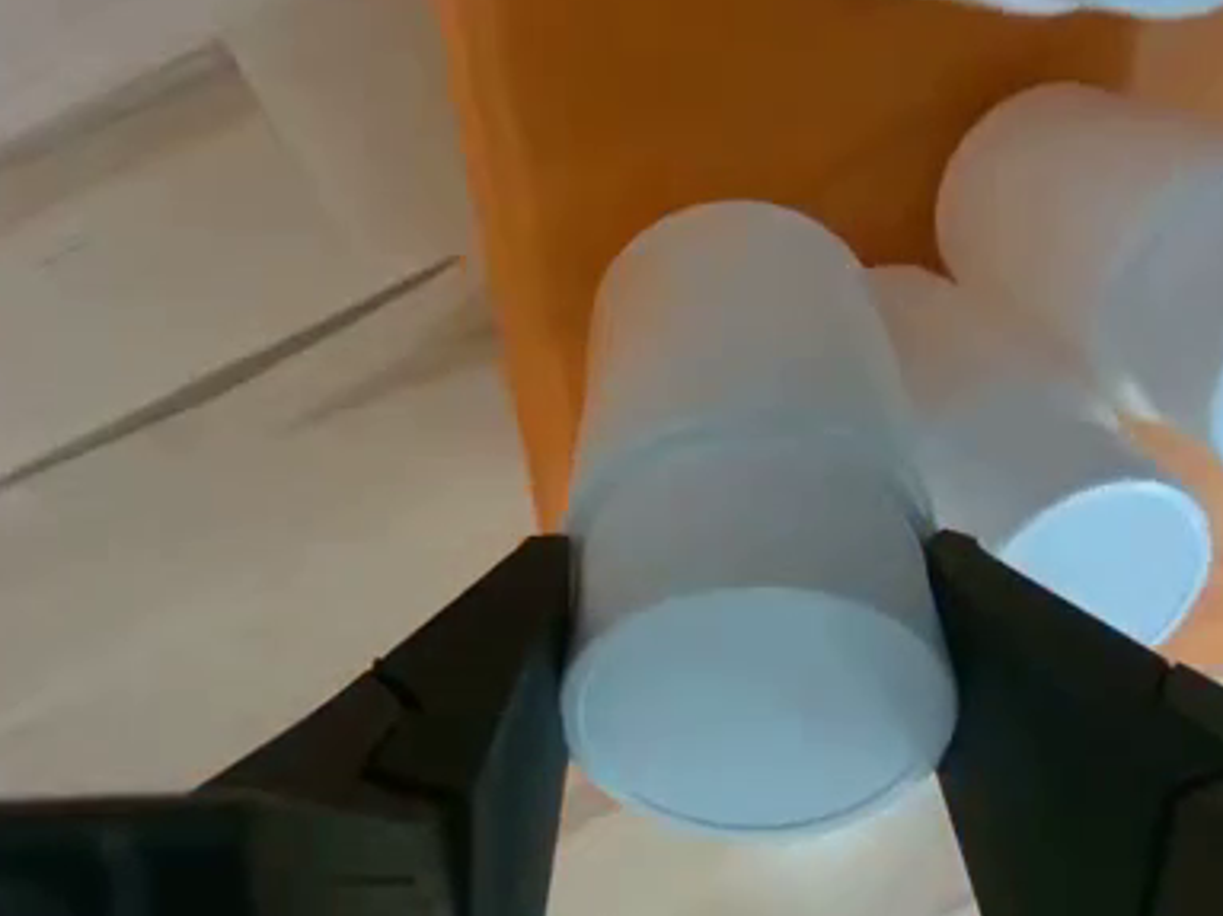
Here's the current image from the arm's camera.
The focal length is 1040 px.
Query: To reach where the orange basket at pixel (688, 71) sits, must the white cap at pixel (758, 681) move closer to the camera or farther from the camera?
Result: farther
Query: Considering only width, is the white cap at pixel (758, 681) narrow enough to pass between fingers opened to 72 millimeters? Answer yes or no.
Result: yes
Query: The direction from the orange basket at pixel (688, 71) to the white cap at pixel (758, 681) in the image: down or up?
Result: down
